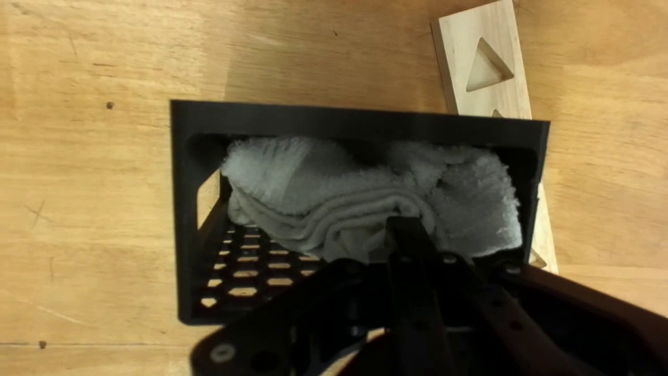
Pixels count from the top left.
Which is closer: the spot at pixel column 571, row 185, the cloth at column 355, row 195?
The cloth at column 355, row 195
